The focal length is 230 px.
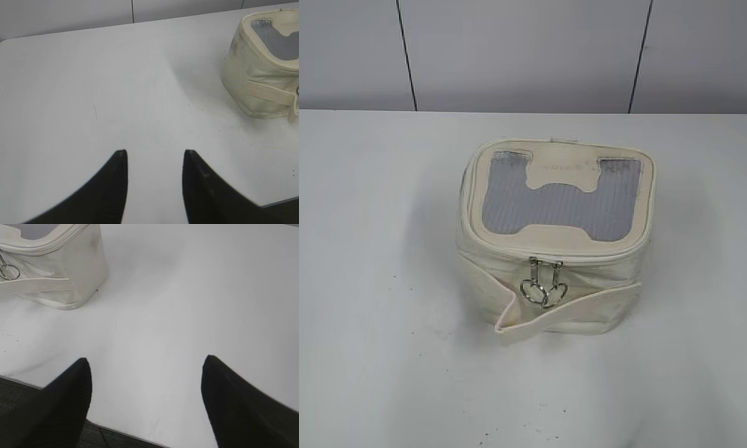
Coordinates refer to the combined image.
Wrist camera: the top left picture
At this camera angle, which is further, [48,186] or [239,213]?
[48,186]

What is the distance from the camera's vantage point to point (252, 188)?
34.3 centimetres

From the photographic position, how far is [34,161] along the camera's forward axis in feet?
1.26

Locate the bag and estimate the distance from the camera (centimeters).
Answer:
(261, 65), 35.2 centimeters

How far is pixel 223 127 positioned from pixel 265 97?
8.8 centimetres

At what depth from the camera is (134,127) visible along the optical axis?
1.394 feet

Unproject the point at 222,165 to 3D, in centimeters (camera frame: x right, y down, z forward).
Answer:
(11.7, 9.8, 36.9)

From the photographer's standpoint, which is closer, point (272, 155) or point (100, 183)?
point (100, 183)

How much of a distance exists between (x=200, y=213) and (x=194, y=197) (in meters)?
0.01

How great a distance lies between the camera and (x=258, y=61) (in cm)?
35.5

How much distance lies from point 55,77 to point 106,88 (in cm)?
12.7

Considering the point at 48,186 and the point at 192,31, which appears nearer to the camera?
the point at 48,186

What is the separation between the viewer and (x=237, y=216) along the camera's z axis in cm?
6.4

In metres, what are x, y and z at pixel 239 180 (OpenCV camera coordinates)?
(0.136, 0.116, 0.352)

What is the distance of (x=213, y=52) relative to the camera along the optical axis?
578 millimetres

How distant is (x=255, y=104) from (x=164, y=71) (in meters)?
0.21

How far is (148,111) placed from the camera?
1.479ft

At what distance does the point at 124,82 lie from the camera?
1.671 ft
